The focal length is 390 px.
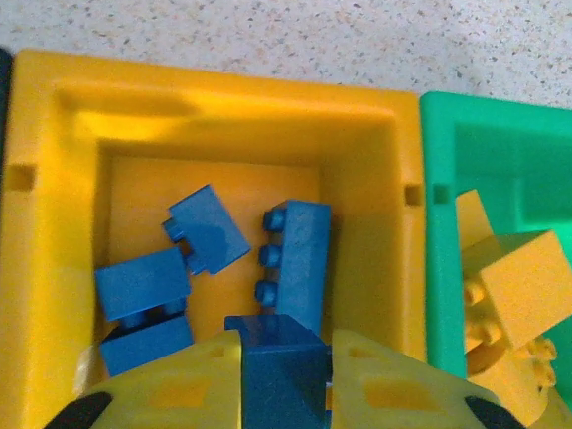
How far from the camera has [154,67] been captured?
0.11 metres

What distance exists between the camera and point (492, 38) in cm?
23.3

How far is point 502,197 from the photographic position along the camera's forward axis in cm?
22.1

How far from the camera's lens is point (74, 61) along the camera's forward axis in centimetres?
10.2

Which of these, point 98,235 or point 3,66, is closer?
point 3,66

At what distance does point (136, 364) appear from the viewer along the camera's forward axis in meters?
0.14

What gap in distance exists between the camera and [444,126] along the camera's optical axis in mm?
127

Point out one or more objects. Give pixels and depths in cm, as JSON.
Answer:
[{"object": "green bin", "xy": [519, 161], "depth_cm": 17.6}, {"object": "yellow bin", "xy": [54, 182], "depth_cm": 10.5}, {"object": "dark blue lego", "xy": [283, 370], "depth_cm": 7.9}]

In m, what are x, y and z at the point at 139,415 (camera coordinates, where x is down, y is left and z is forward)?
(0.030, 0.022, 0.057)

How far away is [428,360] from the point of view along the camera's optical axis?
0.395 feet

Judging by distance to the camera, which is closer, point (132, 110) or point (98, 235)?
point (132, 110)

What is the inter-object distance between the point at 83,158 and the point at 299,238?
85 millimetres

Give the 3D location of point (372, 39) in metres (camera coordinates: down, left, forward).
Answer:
(-0.098, -0.048, 0.214)

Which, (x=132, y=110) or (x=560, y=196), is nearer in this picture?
(x=132, y=110)

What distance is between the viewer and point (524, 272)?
14.4 centimetres

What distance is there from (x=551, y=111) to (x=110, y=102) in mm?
149

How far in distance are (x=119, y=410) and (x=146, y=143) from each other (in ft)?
0.38

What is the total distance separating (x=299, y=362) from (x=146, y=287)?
0.08m
